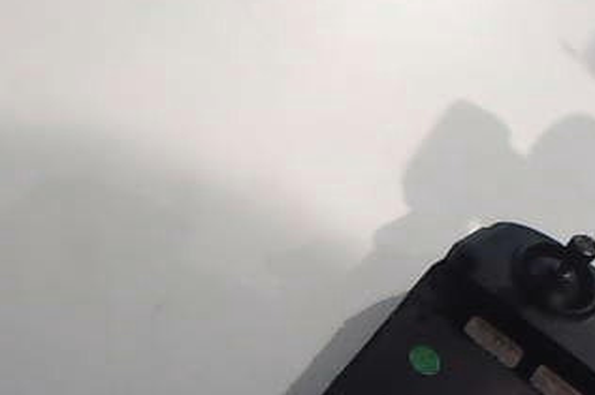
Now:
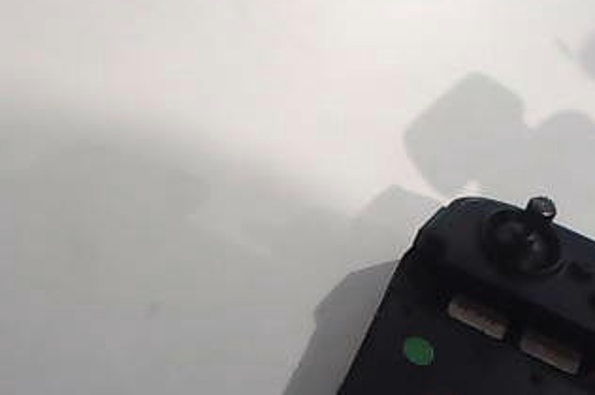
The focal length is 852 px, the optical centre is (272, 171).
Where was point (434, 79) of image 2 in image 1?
[438, 81]
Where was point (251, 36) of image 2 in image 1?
[255, 37]
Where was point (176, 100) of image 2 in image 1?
[179, 101]
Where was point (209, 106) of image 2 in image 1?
[213, 107]
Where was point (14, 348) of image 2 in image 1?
[16, 350]
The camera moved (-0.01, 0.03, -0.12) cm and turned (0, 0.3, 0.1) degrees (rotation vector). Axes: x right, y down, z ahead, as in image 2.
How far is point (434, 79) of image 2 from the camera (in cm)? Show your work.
Match in image 1: (438, 81)
Lens distortion: small
With the camera's turn undone = (438, 81) rotated by (0, -0.3, -0.1) degrees = (433, 81)
Disparity in y = 81 - 79 = 2 px, too small to triangulate
Estimated depth ~ 41.8 cm
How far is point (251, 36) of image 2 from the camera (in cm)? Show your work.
Match in image 1: (255, 37)
Lens distortion: small
With the camera's turn undone = (255, 37) rotated by (0, -0.3, -0.1) degrees = (250, 37)
Disparity in x = 250 - 251 = -1 px, too small to triangulate
Estimated depth ~ 40.1 cm
